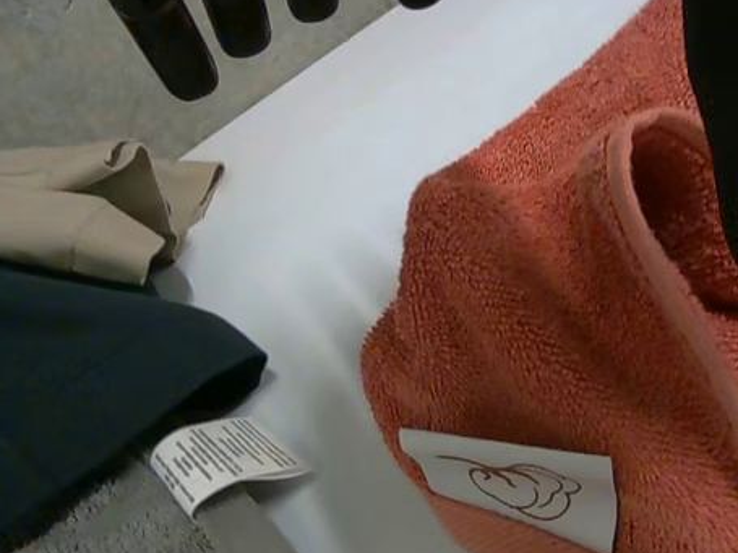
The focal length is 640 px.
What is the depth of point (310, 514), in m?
0.205
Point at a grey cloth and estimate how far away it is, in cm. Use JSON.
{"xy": [127, 548], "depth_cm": 18.1}
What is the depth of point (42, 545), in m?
0.194
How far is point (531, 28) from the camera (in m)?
0.421
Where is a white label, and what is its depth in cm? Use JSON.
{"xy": [218, 454], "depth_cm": 21.2}
